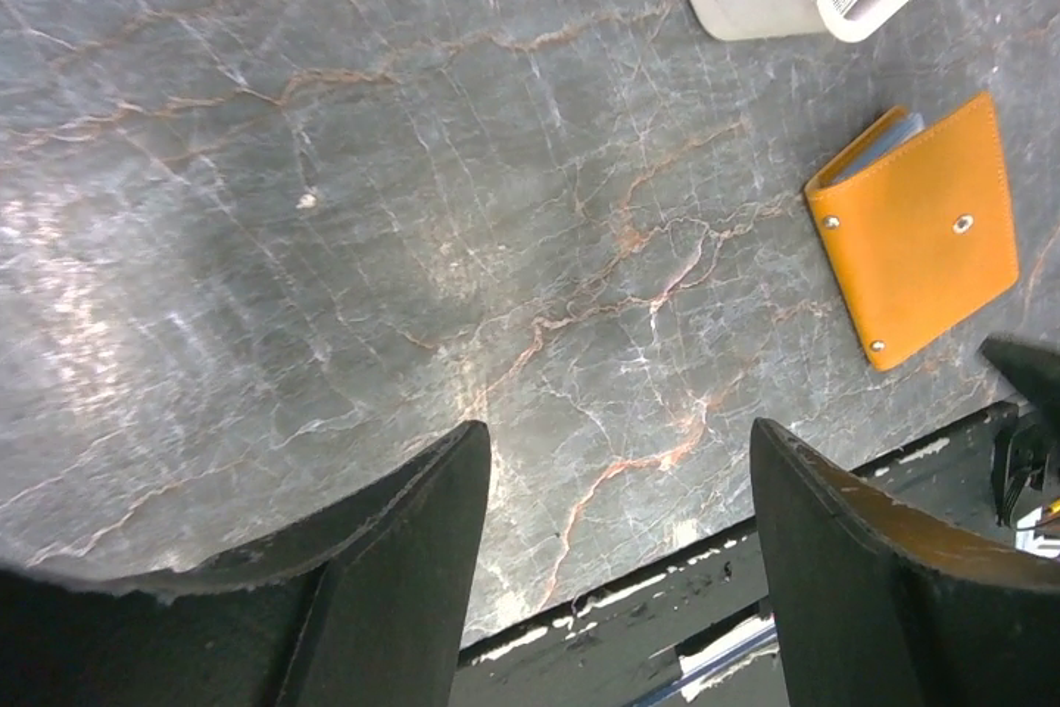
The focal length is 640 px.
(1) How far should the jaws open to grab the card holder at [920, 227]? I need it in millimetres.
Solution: ~91 mm
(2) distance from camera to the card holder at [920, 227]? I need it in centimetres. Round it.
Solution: ~28 cm
